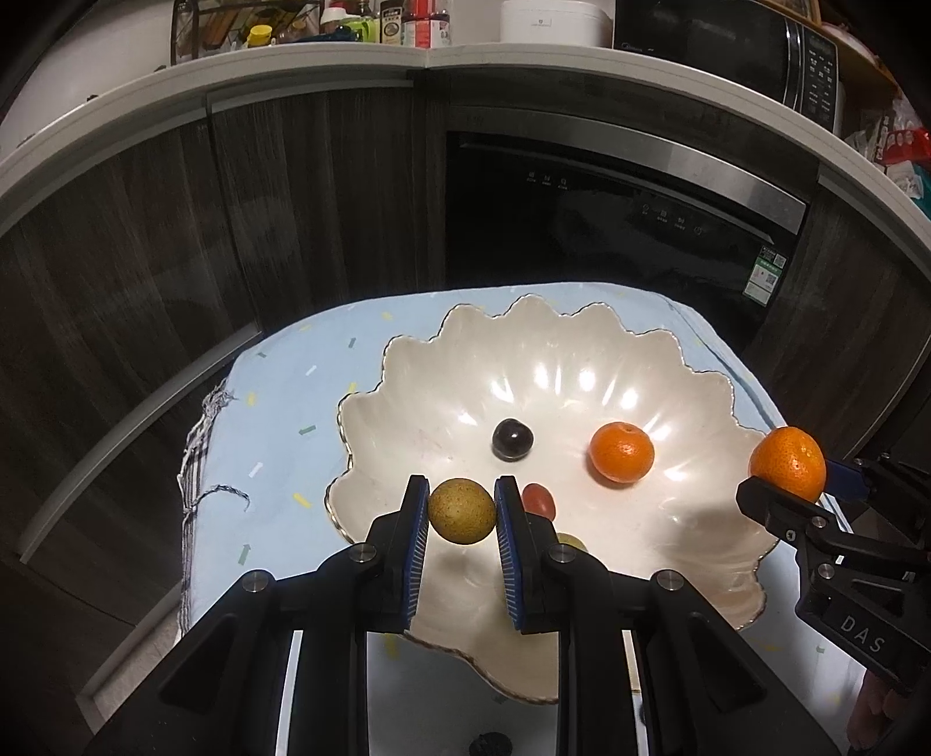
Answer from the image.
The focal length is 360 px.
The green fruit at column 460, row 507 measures 2.0 centimetres across.
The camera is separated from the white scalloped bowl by 28.6 centimetres.
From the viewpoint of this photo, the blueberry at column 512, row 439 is 23.8 centimetres away.
